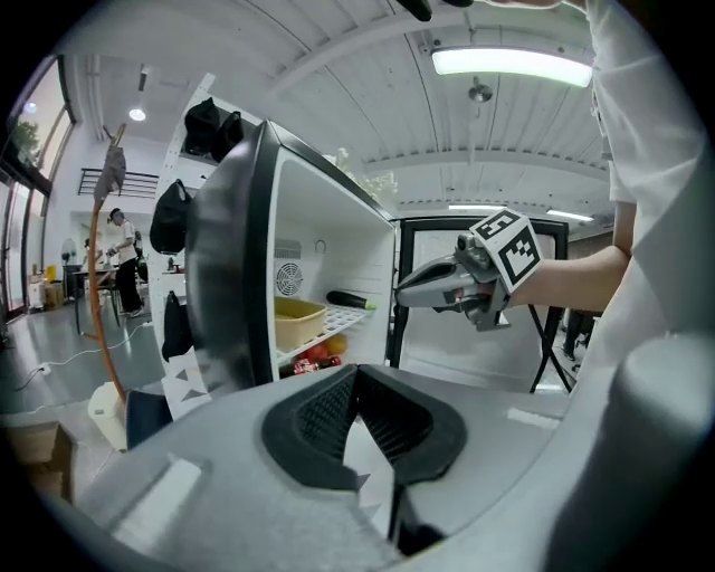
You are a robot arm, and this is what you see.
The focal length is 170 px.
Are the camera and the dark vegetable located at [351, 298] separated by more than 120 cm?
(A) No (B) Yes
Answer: (A) No
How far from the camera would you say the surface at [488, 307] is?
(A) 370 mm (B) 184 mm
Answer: (B) 184 mm
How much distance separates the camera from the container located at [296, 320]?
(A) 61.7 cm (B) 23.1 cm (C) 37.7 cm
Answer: (B) 23.1 cm
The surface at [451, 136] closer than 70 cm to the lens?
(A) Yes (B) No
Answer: (B) No
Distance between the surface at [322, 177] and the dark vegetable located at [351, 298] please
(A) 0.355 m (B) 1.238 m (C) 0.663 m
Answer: (A) 0.355 m
